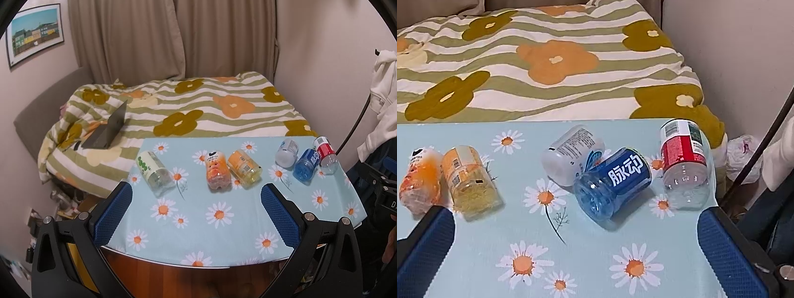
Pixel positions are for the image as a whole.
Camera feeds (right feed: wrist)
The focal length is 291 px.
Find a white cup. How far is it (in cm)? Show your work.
Pixel: (571, 155)
Endpoints: (549, 176), (595, 135)
Apparent span = √((595 - 549)² + (176 - 135)²) = 62 px
Physical span ≈ 8.5 cm
Depth = focal length × physical span / apparent span = 291 × 8.5 / 62 = 39.9 cm
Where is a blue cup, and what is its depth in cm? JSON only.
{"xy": [613, 183], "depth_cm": 33.8}
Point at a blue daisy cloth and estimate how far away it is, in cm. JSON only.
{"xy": [573, 278], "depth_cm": 30.7}
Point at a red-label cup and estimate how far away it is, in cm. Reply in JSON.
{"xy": [684, 162], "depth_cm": 35.8}
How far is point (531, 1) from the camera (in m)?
1.526
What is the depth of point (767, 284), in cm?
6.0
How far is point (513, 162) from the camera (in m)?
0.443
